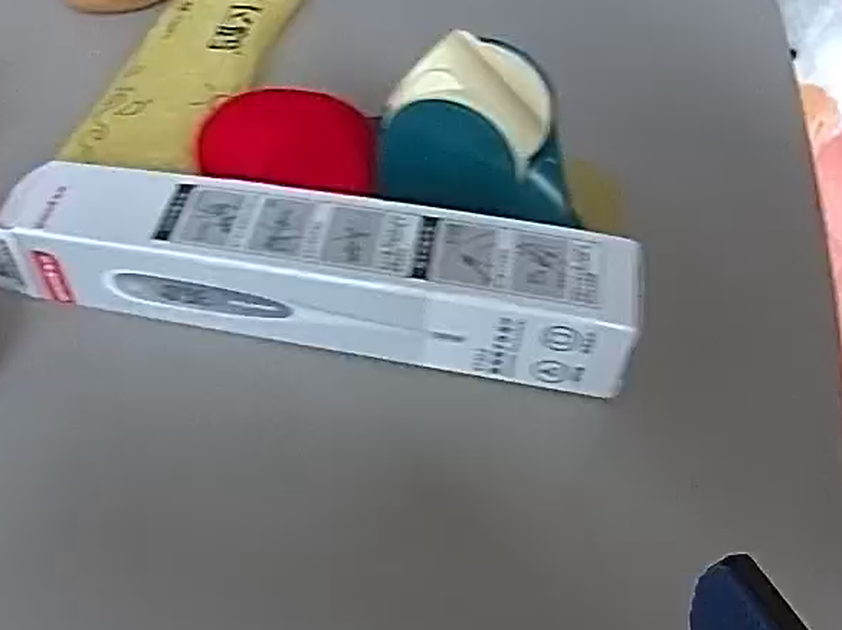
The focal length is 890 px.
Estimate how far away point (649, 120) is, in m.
0.27
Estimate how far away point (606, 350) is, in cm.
18.2
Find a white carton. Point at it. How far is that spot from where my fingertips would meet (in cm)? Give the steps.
Where the fingertips would meet: at (336, 574), depth ≈ 13.1 cm
White carton: at (446, 291), depth ≈ 18.1 cm
Ahead = object depth - fingertip depth = 18.1 - 13.1 = 5.0 cm
Right of the fingertips ≈ 2.2 cm
Down from the fingertips ≈ -4.5 cm
Straight-line distance = √(ahead² + right² + down²) = √(5.0² + 2.2² + (-4.5)²) = 7.1 cm
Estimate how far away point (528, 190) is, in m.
0.21
